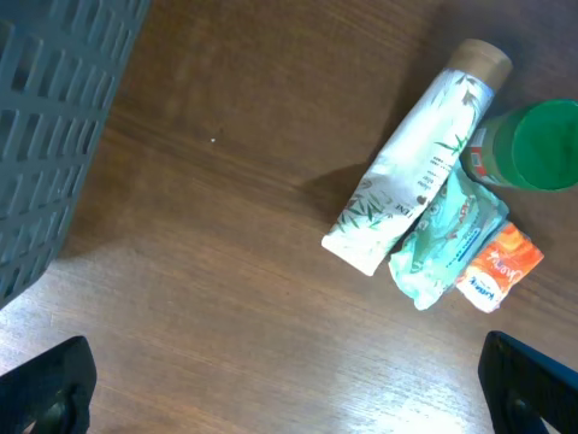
In a largest-first ranking, would it be wrong to place the lid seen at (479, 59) behind the blue-green packet seen at (466, 212)?

no

If this image were a map with north pointing down, which of the blue-green packet seen at (466, 212) or the lid would lie further north?

the blue-green packet

Within the frame, could more equal-width items be lined up side by side to the left of the lid than to its right?

yes

If a robot planned a grasp for the blue-green packet seen at (466, 212) assuming it was the size of the lid, would it underestimate or overestimate the object's width?

underestimate

In top-left-origin pixel coordinates, would checking whether the y of the blue-green packet seen at (466, 212) is below the y of the lid numerically return true?

no

In a left-to-right mirrored copy of this picture, which half holds the blue-green packet seen at (466, 212): left or right?

left

